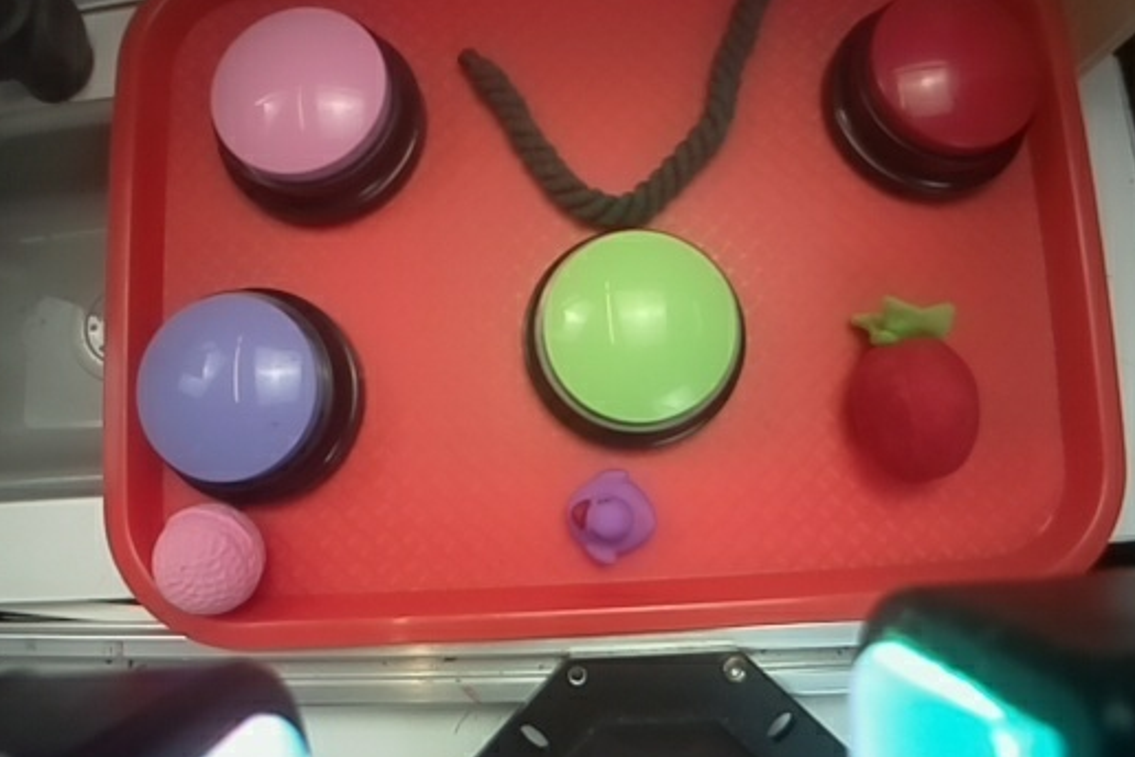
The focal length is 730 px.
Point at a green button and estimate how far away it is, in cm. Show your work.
Location: (636, 328)
Opposite edges: (573, 254), (704, 403)
Size in the image = sqrt((704 - 573)^2 + (403 - 254)^2) = 198 px
Real size: about 7.6 cm
Depth = focal length * real size / size in the image = 730 * 7.6 / 198 = 28.0 cm
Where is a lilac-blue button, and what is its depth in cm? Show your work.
Location: (238, 381)
Opposite edges: (137, 395), (359, 395)
Size in the image = 359 - 137 = 222 px
Real size: about 8.2 cm
Depth = focal length * real size / size in the image = 730 * 8.2 / 222 = 27.0 cm
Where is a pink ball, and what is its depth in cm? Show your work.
Location: (210, 555)
Opposite edges: (152, 558), (265, 558)
Size in the image = 265 - 152 = 113 px
Real size: about 4.2 cm
Depth = focal length * real size / size in the image = 730 * 4.2 / 113 = 27.1 cm
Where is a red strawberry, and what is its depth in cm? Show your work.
Location: (913, 403)
Opposite edges: (912, 306), (912, 480)
Size in the image = 480 - 306 = 174 px
Real size: about 6.9 cm
Depth = focal length * real size / size in the image = 730 * 6.9 / 174 = 28.9 cm
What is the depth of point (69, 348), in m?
0.300
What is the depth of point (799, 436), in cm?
30.1
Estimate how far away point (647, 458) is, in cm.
29.9
